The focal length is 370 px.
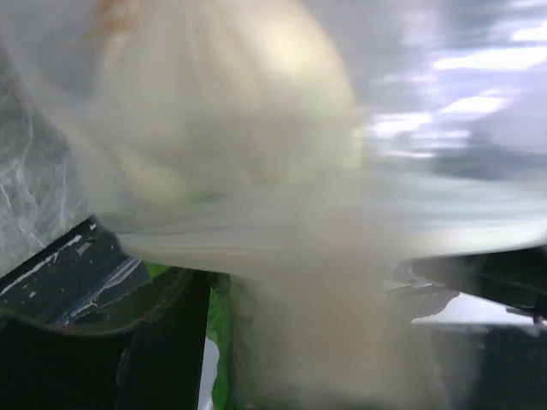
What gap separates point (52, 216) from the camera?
27.7cm

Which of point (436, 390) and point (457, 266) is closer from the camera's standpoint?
point (436, 390)

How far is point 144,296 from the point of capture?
8.9cm

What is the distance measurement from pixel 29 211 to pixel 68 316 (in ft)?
0.349

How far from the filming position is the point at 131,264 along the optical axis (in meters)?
0.370

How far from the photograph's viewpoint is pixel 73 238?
300 millimetres

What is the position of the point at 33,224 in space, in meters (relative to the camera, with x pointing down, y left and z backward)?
(0.014, 0.174, -0.264)

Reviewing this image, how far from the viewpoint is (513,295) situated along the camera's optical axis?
0.534ft

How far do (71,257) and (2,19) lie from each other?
0.579 feet

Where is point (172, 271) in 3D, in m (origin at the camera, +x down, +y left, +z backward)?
(0.019, 0.030, -0.108)

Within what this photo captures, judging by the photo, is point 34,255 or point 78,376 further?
point 34,255

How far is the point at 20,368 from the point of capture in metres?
0.038

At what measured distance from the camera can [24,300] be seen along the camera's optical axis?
0.894 feet

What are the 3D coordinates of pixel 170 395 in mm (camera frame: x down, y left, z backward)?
(42, 23, -80)

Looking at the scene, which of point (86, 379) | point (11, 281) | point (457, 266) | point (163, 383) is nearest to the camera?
point (86, 379)

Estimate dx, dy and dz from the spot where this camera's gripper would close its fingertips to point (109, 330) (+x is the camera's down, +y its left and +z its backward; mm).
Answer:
(2, 20, 90)

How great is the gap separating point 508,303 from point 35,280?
0.308m

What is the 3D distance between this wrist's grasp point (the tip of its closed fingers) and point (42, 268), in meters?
0.219

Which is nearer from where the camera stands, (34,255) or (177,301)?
(177,301)

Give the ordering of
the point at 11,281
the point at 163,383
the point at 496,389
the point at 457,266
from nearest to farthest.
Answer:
the point at 496,389, the point at 163,383, the point at 457,266, the point at 11,281

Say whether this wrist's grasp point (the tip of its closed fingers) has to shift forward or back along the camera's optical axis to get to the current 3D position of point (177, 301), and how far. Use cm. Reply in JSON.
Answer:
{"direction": "back", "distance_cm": 6.2}

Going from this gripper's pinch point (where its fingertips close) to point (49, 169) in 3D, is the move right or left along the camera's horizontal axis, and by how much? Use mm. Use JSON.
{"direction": "left", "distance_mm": 155}

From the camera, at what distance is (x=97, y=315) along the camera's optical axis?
76 mm

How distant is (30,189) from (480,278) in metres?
0.282

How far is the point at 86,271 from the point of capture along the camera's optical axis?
0.320 metres

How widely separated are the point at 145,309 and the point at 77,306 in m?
0.287

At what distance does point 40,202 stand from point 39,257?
0.145ft
